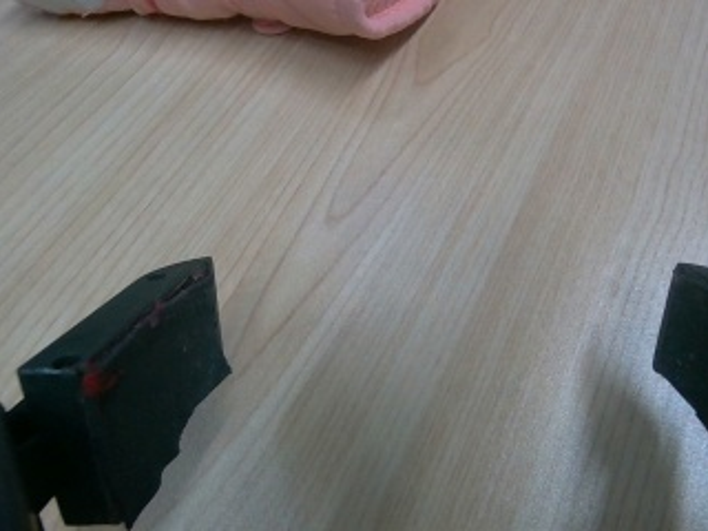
Is the point at [346, 162] nearer the camera than the point at [582, 204], or is it the reverse?
=> the point at [582, 204]
is the point at [313, 224] closer than 6 centimetres to the camera
=> no
Estimate the camera's range to the point at [667, 23]. Don't use digits.
=> fifteen centimetres
